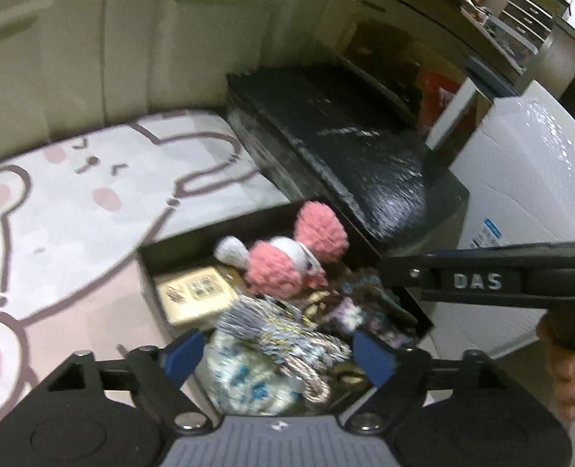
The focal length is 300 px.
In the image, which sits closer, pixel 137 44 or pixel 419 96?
pixel 137 44

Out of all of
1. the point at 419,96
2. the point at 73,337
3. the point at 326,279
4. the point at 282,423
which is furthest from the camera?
the point at 419,96

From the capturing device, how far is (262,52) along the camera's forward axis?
0.435 metres

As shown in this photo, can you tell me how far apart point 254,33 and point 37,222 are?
0.405 m

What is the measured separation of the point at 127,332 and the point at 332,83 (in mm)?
475

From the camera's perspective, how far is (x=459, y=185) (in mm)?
402

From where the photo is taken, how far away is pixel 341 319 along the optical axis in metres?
0.216

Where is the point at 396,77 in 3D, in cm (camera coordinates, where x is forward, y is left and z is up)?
(61.9, -26.2, 38.4)

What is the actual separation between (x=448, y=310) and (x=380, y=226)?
0.964ft

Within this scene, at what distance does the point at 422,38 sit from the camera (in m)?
0.556

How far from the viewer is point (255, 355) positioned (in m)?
0.207

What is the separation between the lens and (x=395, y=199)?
1.075 ft

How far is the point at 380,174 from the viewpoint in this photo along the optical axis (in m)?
0.344

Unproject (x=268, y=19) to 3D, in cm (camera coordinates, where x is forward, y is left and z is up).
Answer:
(38.4, 2.7, 34.3)

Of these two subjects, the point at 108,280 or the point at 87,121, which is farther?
the point at 87,121

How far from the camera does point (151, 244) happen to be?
0.689 feet

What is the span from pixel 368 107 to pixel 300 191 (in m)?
0.214

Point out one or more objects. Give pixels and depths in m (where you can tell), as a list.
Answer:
- grey-and-gold tassel cord [280,332]
- black bubble-wrapped package [344,156]: 0.345 m
- open black box [147,276]: 0.192 m
- cream packet [196,296]: 0.227 m
- blue floral pouch [240,372]: 0.195 m
- white wrapped box [528,196]: 0.308 m
